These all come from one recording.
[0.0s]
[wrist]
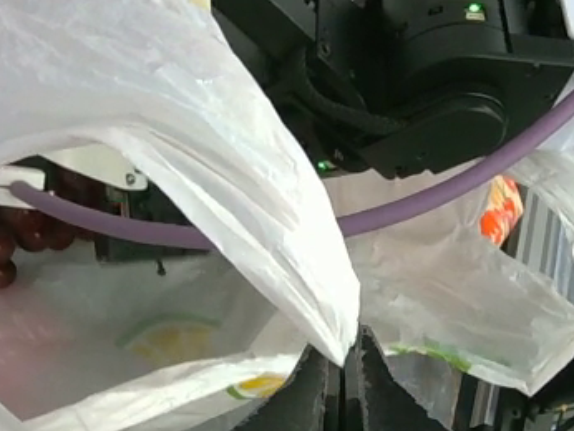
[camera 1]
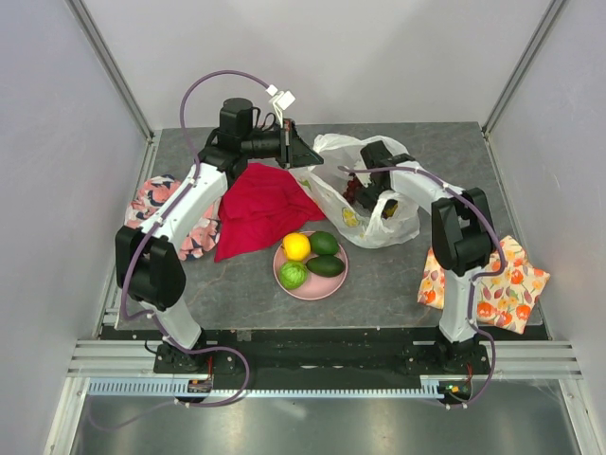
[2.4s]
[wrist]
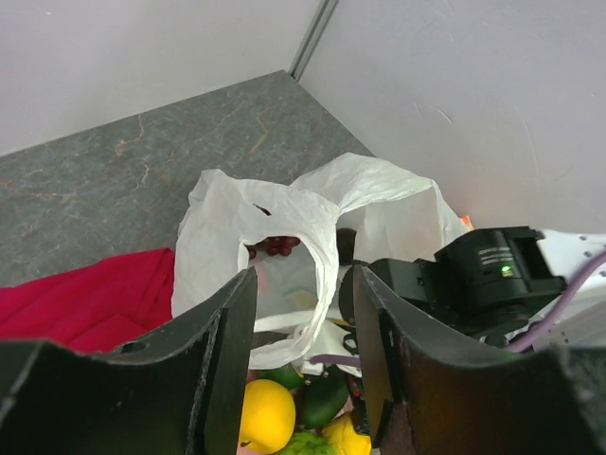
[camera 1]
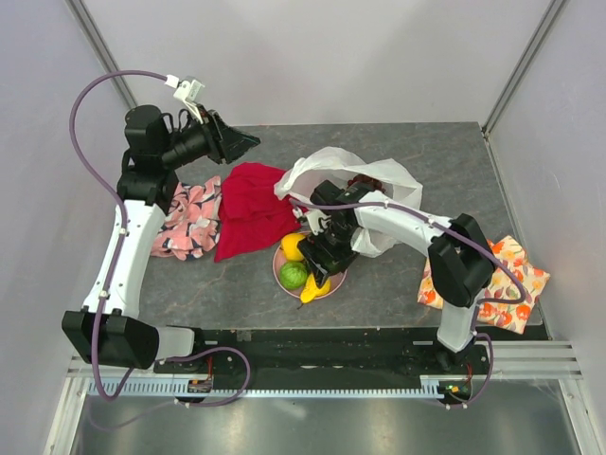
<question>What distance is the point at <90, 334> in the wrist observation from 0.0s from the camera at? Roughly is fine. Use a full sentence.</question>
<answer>The distance from the camera to the point at <90, 334> in the wrist observation from 0.0s is 417 mm.</answer>
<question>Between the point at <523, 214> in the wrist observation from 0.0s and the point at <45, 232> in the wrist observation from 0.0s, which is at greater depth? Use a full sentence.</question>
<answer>Between the point at <523, 214> in the wrist observation from 0.0s and the point at <45, 232> in the wrist observation from 0.0s, the more distant from the lens is the point at <523, 214> in the wrist observation from 0.0s.</answer>
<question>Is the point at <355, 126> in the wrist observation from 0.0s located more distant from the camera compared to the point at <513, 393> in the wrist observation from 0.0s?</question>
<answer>no</answer>
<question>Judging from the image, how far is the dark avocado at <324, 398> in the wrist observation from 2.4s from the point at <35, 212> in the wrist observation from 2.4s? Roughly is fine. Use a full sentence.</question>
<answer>The estimated distance from the point at <35, 212> in the wrist observation from 2.4s to the dark avocado at <324, 398> in the wrist observation from 2.4s is 452 mm.</answer>
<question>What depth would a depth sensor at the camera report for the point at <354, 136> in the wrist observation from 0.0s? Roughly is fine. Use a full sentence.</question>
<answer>Seen from the camera, the point at <354, 136> in the wrist observation from 0.0s lies at a depth of 259 mm.</answer>
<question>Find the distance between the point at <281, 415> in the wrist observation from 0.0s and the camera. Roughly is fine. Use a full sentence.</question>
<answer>Measured from the camera, the point at <281, 415> in the wrist observation from 0.0s is 92 mm away.</answer>
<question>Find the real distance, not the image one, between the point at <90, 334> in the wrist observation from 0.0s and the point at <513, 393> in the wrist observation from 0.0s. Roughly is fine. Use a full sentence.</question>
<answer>The straight-line distance between the point at <90, 334> in the wrist observation from 0.0s and the point at <513, 393> in the wrist observation from 0.0s is 404 mm.</answer>
